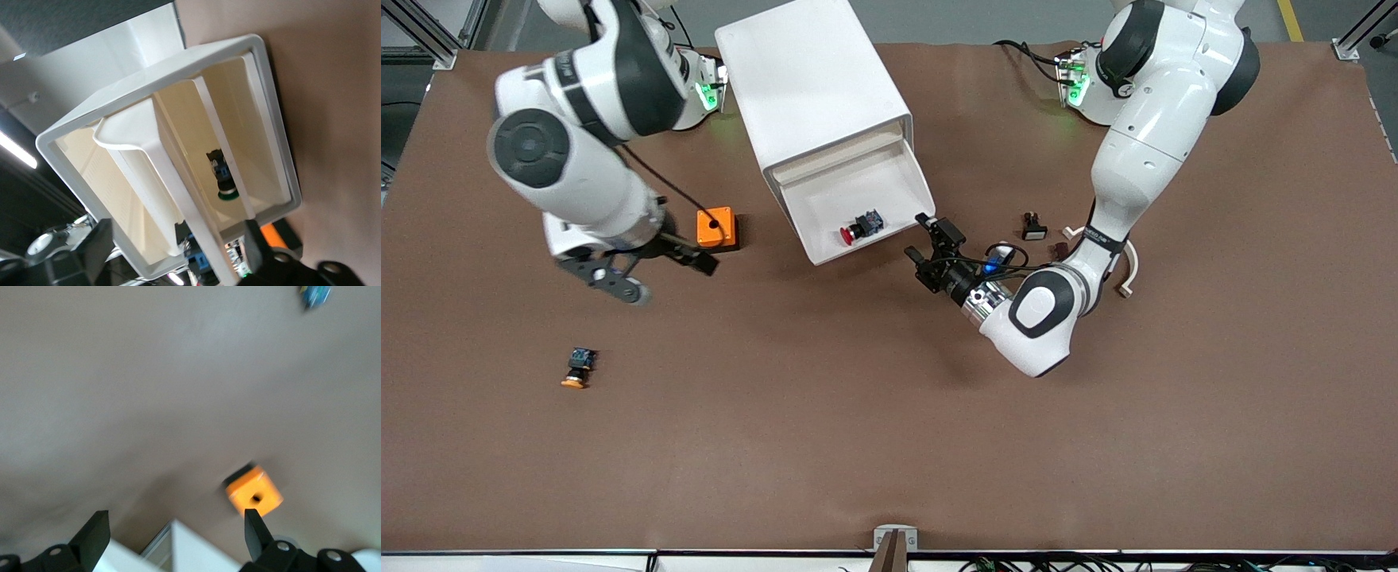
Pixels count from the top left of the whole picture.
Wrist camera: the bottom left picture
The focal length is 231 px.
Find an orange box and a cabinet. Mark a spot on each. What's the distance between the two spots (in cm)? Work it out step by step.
Orange box: pixel (254, 492), depth: about 43.2 cm
Cabinet: pixel (196, 554), depth: about 43.8 cm
Difference in the image plane: about 16.3 cm
Depth difference = 43.8 - 43.2 = 0.6 cm
Straight-line distance = sqrt(difference in the image plane^2 + depth difference^2) = sqrt(16.3^2 + 0.6^2) = 16.3 cm
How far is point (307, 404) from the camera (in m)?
0.465
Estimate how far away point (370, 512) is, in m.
0.537
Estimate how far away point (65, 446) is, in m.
0.448
